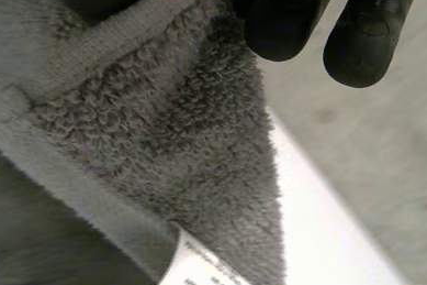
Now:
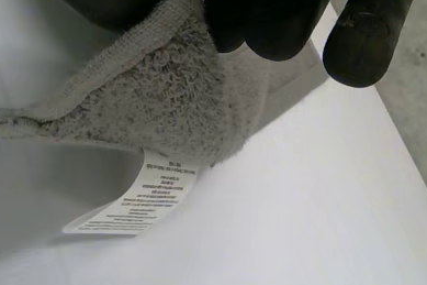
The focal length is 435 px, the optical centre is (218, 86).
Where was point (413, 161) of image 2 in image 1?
[341, 203]
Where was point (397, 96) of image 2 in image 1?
[317, 150]
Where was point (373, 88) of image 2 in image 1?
[296, 148]
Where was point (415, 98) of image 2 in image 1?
[331, 150]
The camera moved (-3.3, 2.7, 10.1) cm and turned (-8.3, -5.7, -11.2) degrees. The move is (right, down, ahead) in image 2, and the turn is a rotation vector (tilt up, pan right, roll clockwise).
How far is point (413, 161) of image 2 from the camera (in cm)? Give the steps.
Same point in image 1: (341, 203)
Lens distortion: small
Corrected for the turn = (341, 203) rotated by (8.3, 5.7, 11.2) degrees = (365, 166)
Parallax in x = 365 - 413 = -48 px
Pixels from centre = 365 - 218 = 147 px
Depth = (focal length * move right - pixels from centre * move ahead) / parallax = (435 * (-3.3) - 147 * 10.1) / (-48) = (-1435.5 - 1484.7) / (-48) = -2920.2 / (-48) = 60.8 cm
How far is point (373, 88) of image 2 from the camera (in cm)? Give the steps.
Same point in image 1: (296, 148)
Lens distortion: small
Corrected for the turn = (296, 148) rotated by (8.3, 5.7, 11.2) degrees = (332, 104)
Parallax in x = 332 - 373 = -41 px
Pixels from centre = 332 - 218 = 114 px
Depth = (focal length * move right - pixels from centre * move ahead) / parallax = (435 * (-3.3) - 114 * 10.1) / (-41) = (-1435.5 - 1151.4) / (-41) = -2586.9 / (-41) = 63.1 cm
